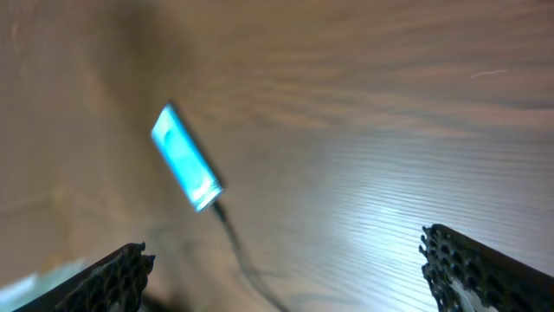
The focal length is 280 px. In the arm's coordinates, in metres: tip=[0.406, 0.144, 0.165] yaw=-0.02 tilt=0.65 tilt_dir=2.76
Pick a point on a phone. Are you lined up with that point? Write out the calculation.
Phone: at (171, 135)
Spot straight below the gripper: (395, 162)
Error right in the image ≈ -0.293 m
Error up in the image ≈ -0.003 m
Image right, in the arm's axes = (cos(yaw), sin(yaw)) = (cos(-0.02), sin(-0.02)) = (1.000, -0.020)
Image up, in the arm's axes = (-sin(yaw), cos(yaw)) = (0.020, 1.000)
Move = error right × image right + error up × image up = -0.293 × (1.000, -0.020) + (-0.003) × (0.020, 1.000) = (-0.293, 0.003) m
Goal = tip + move = (0.406, 0.144) + (-0.293, 0.003) = (0.113, 0.147) m
Length of the move = √((-0.293)² + 0.003²) = 0.293 m
Lined up (within 0.02 m)? 0.293 ≥ 0.02, so no
